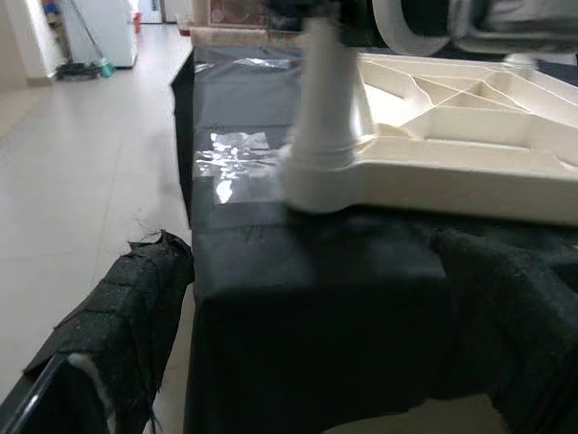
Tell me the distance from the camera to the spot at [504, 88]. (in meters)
0.490 metres

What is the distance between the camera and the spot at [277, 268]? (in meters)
0.227 metres

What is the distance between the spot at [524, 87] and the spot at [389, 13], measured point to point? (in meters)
0.363 metres

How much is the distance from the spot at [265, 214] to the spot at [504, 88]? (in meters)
0.395 metres

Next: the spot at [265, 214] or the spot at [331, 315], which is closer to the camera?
the spot at [331, 315]

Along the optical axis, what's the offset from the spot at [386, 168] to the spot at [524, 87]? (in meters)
0.189 metres

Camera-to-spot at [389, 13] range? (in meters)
0.181 metres

